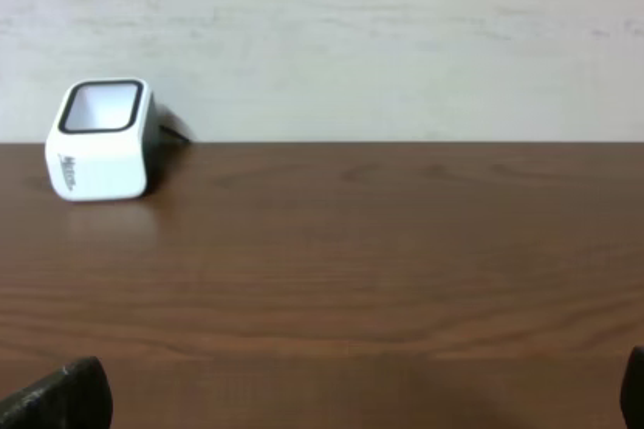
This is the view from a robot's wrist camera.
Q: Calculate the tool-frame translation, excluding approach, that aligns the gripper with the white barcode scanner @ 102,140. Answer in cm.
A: To center the white barcode scanner @ 102,140 on the tool axis, the gripper moves 23.7 cm left and 5.5 cm down.
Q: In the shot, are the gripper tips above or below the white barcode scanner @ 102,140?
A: In the shot, the gripper tips are below the white barcode scanner @ 102,140.
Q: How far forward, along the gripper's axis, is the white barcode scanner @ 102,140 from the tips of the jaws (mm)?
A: Estimated 375 mm.
